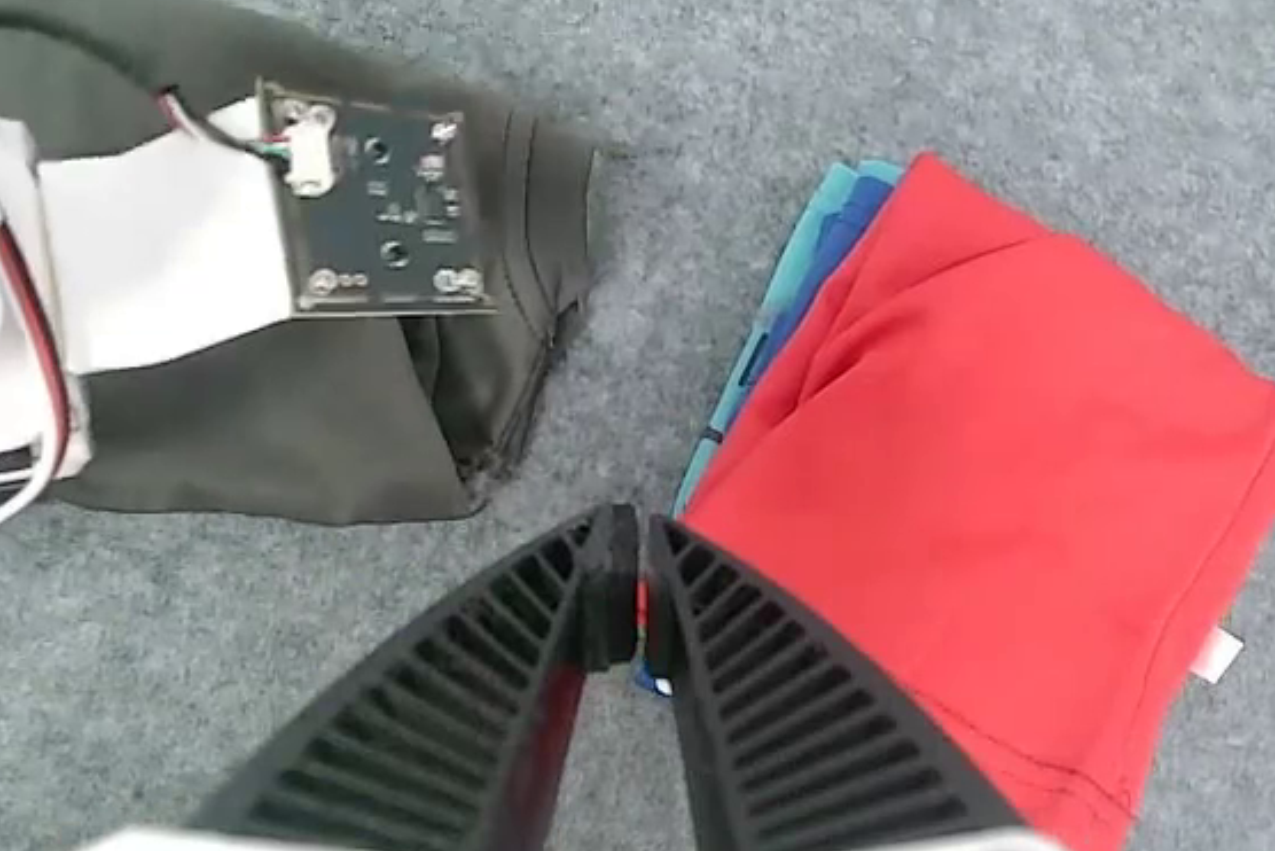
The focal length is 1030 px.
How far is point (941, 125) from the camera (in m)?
0.371
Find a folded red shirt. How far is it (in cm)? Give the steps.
Location: (1010, 485)
Edge pixels: (741, 359), (1213, 630)
Size in pixels = √((1213 - 741)² + (630 - 359)²) = 544 px
Actual size ≈ 15.5 cm
Depth = focal length × actual size / size in pixels = 1030 × 15.5 / 544 = 29.3 cm
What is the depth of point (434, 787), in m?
0.084
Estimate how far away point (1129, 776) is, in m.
0.273
